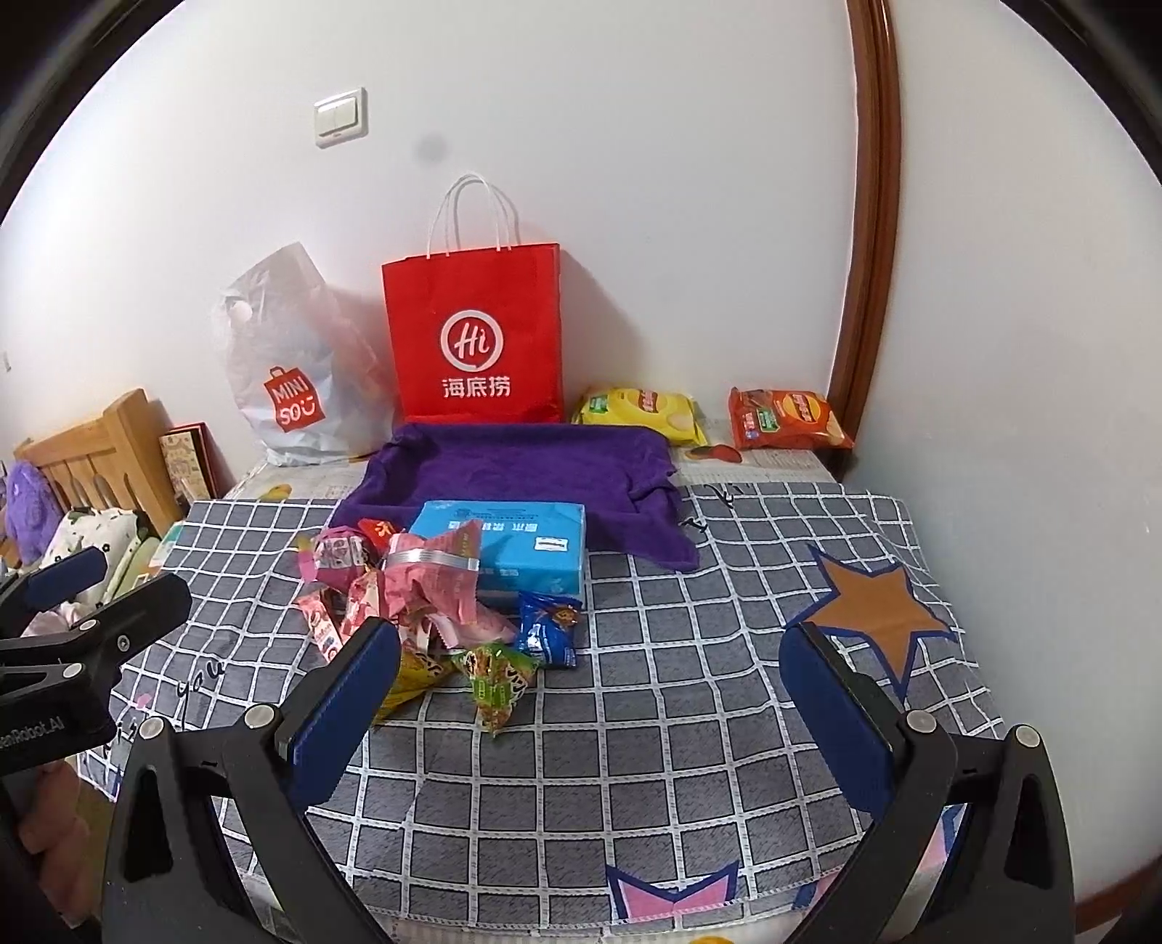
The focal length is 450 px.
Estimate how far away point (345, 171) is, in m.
0.459
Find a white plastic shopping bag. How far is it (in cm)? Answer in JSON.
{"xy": [317, 401], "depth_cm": 53.0}
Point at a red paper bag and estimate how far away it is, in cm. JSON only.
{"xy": [473, 319], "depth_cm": 52.9}
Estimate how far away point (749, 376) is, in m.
0.685
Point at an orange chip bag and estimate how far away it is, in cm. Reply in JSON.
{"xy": [764, 417], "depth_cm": 63.1}
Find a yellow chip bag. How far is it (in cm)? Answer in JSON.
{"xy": [667, 414], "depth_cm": 63.0}
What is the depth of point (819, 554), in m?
0.429
